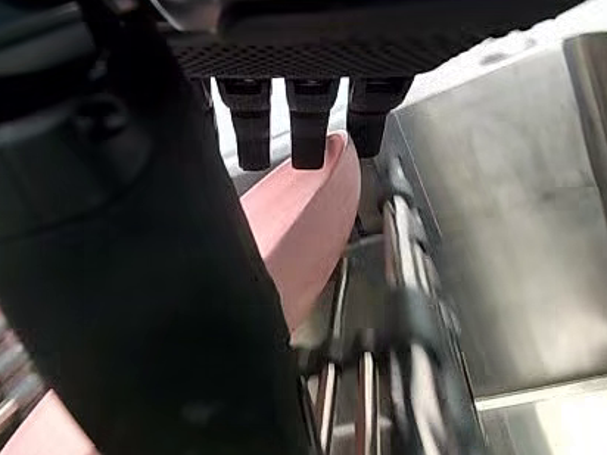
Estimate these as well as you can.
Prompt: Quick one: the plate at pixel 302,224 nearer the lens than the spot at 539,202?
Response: yes

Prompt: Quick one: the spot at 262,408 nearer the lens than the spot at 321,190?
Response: yes

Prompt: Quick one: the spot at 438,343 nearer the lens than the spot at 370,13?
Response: no

